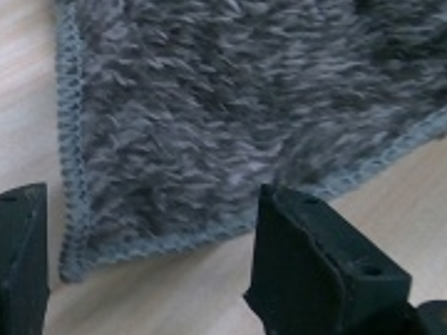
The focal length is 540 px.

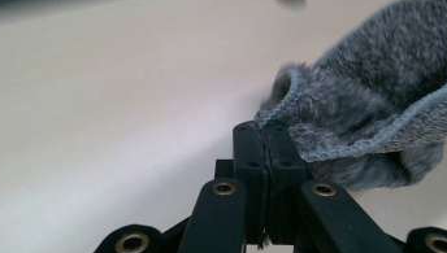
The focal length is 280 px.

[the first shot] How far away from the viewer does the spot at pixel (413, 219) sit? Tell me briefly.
About 6.6 inches from the camera.
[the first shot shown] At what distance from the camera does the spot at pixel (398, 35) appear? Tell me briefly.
About 5.8 inches.
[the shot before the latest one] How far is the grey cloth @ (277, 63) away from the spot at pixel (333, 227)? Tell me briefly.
About 2.5 inches apart.
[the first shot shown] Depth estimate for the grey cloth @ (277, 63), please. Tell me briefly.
About 5.6 inches.
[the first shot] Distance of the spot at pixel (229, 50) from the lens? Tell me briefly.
Around 5.5 inches.
